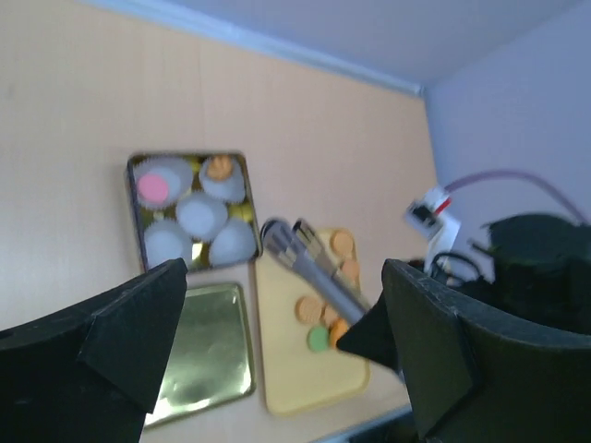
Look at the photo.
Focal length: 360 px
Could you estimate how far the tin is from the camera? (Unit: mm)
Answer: Approximately 528 mm.
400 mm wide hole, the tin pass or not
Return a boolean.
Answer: true
